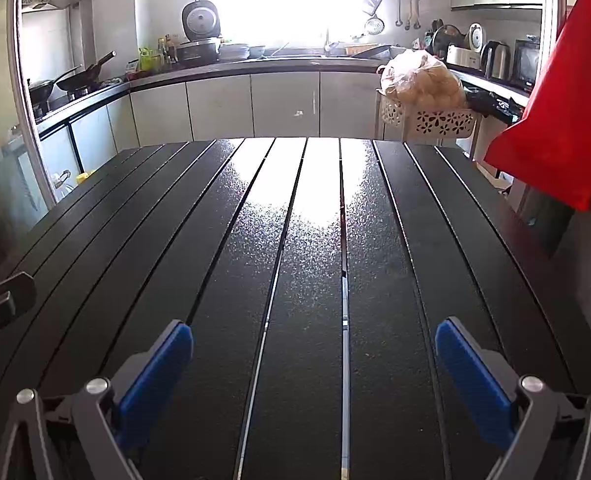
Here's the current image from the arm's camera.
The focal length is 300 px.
depth of the spot at (330, 42) - 179.7 cm
the spot at (234, 159) depth from viewpoint - 47.5 cm
larger camera distance the spot at (448, 265) or the spot at (117, 51) - the spot at (117, 51)
the spot at (275, 100) camera distance - 161.8 cm
